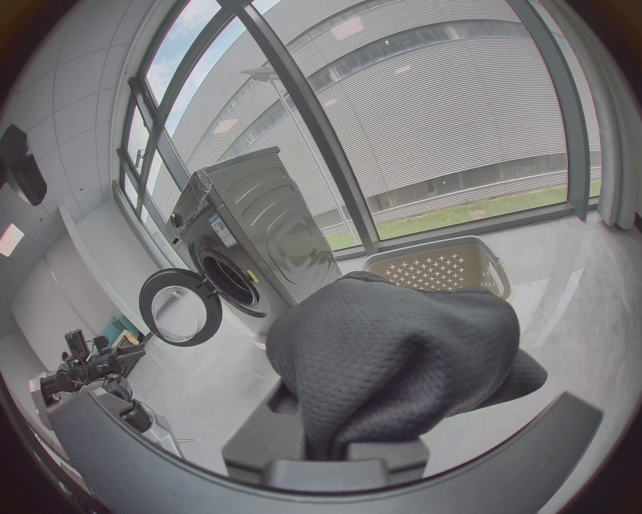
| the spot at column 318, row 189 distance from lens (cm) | 110 |
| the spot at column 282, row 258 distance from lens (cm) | 60 |
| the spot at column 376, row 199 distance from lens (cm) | 103 |
